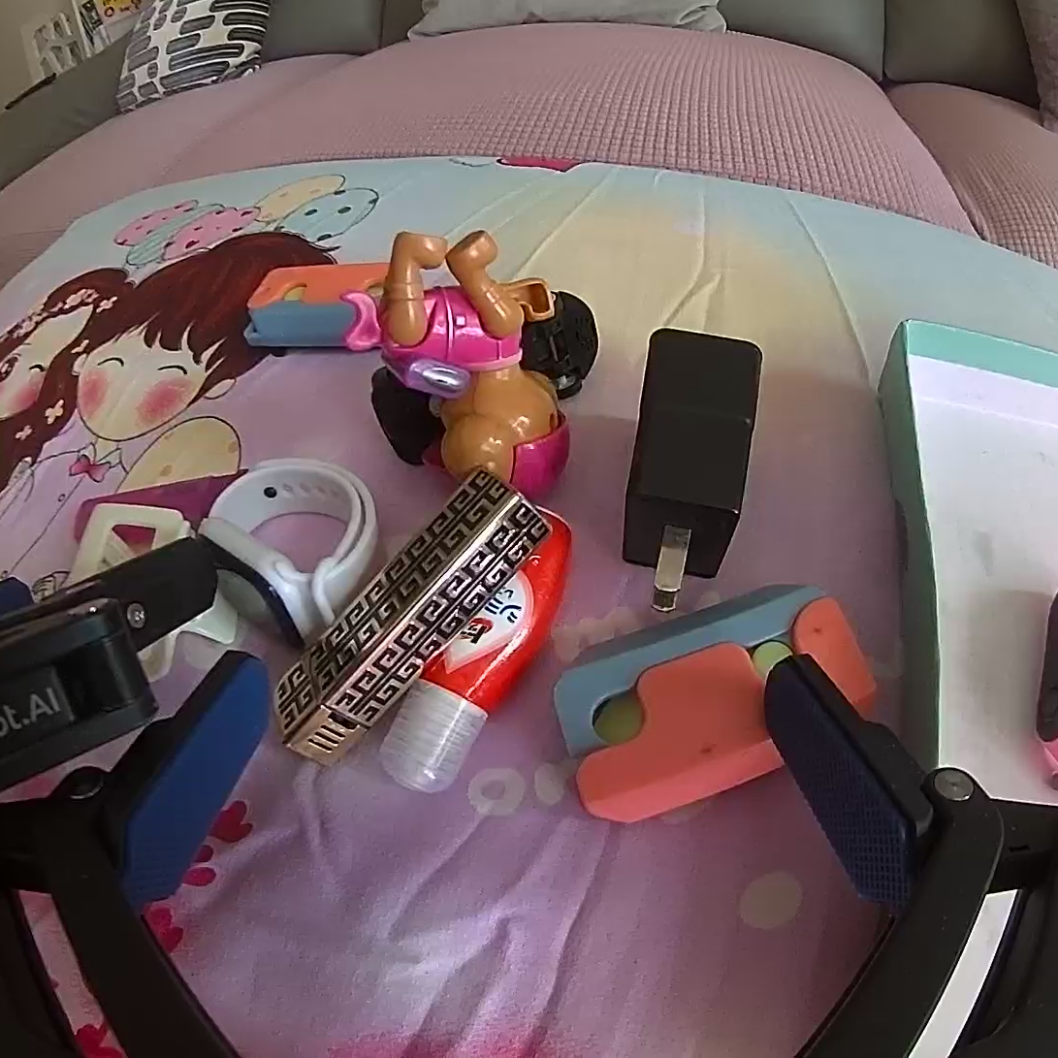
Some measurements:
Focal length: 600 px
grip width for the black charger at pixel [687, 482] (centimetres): 2.6
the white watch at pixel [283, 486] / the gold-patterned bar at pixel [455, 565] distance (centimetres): 7.8
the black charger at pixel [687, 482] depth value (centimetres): 12.6
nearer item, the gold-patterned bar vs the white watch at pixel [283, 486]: gold-patterned bar
